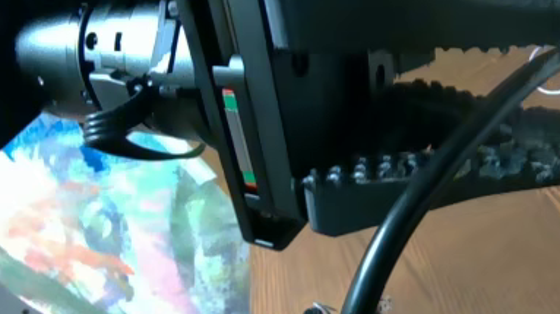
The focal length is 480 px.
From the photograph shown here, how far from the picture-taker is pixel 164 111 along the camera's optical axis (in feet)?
0.467

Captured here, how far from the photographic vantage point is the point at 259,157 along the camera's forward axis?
0.382 ft

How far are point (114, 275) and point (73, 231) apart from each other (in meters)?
0.134

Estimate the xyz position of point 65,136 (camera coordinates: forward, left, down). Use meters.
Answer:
(0.912, 0.388, -0.036)

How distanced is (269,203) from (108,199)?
0.920m

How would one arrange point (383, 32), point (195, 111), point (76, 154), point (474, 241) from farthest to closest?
point (76, 154) > point (474, 241) > point (195, 111) > point (383, 32)

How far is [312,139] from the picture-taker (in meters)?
0.119

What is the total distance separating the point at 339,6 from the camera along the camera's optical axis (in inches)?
3.61

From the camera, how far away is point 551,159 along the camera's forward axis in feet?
0.344

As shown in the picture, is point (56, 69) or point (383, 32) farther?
point (56, 69)

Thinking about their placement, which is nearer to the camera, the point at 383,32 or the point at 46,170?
the point at 383,32

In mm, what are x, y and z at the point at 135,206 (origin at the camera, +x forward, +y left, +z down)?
(991, 288, 101)

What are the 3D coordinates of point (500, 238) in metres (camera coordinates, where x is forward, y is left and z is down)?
(0.550, -0.270, 0.100)

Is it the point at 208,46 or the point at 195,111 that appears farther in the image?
the point at 195,111

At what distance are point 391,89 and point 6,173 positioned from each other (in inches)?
37.96

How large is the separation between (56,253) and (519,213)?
0.904m

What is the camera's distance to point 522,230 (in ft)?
1.777

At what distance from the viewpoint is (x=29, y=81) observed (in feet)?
0.558

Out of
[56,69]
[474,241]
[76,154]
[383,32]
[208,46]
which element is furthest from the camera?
[76,154]

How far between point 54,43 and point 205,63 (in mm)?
71

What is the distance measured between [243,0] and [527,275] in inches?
20.07

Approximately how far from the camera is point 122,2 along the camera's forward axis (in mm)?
145

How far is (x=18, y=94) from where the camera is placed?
0.178 m
